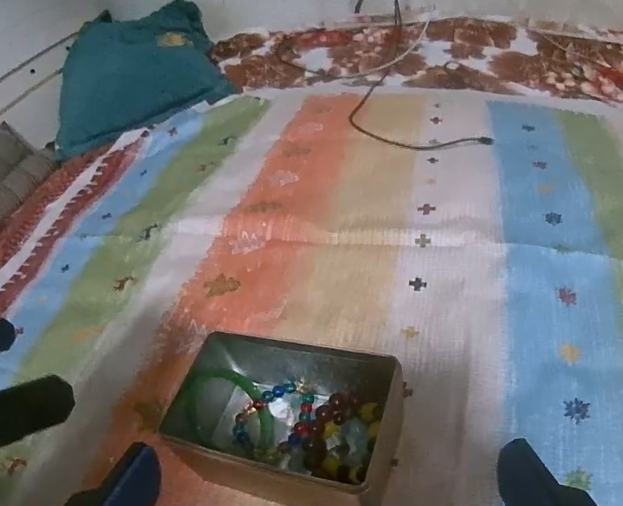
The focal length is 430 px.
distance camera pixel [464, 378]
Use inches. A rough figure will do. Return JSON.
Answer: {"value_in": 12}
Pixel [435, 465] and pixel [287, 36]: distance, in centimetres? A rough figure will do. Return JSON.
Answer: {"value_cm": 107}
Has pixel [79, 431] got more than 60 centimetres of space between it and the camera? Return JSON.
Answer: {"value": false}
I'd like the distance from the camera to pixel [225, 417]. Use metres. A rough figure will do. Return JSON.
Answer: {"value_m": 0.31}
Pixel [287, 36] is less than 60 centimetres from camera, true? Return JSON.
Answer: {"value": false}
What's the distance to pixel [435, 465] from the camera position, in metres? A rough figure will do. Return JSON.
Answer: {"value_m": 0.26}
